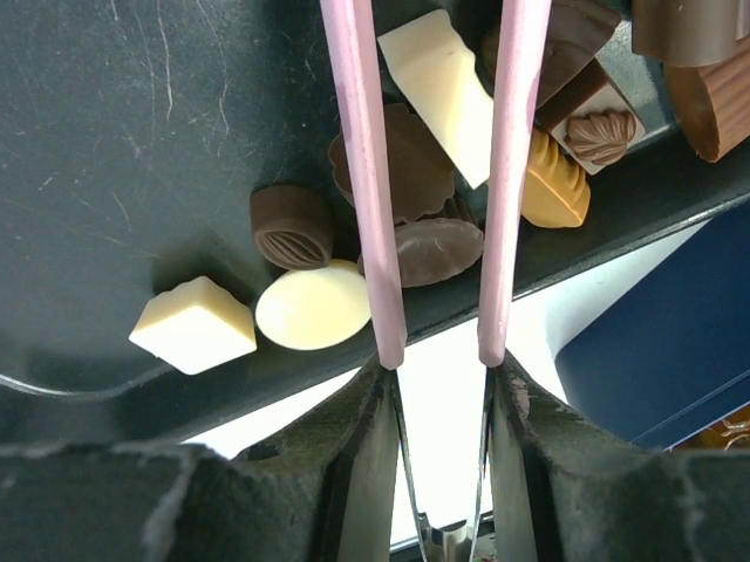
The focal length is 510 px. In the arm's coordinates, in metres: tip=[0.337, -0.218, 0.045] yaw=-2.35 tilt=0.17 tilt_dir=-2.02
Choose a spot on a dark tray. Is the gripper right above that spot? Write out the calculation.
Dark tray: pixel (136, 108)
Where the gripper would land: (436, 314)
Offset right in the picture ≈ -0.065 m
Offset up in the picture ≈ 0.065 m
Picture right, in the arm's axes = (cos(yaw), sin(yaw)) = (cos(-2.35), sin(-2.35)) = (-0.703, -0.711)
Picture up, in the arm's axes = (-sin(yaw), cos(yaw)) = (0.711, -0.703)
Move = offset right × picture right + offset up × picture up = -0.065 × (-0.703, -0.711) + 0.065 × (0.711, -0.703) = (0.092, 0.001) m
Target = tip + move = (0.337, -0.218) + (0.092, 0.001) = (0.429, -0.217) m
Length of the move = √(0.092² + 0.001²) = 0.092 m
Lined up (within 0.02 m)? 0.092 ≥ 0.02, so no
